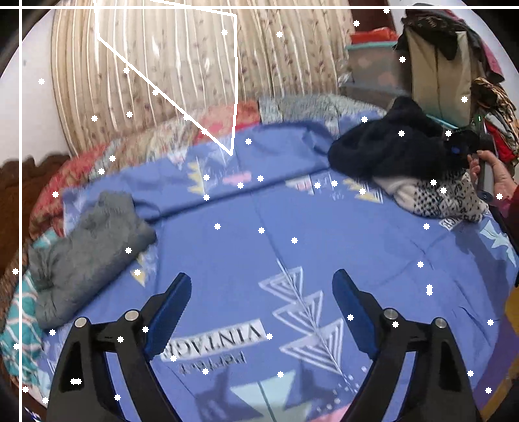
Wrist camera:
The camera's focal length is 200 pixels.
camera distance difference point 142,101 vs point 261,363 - 27.7 in.
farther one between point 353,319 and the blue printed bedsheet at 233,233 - The blue printed bedsheet at 233,233.
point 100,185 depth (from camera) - 21.8 in.
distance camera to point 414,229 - 13.0 in.
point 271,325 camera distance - 10.5 in.
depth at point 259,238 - 16.4 in.
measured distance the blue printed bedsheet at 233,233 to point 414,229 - 15.7 in.
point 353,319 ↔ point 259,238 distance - 13.4 in.
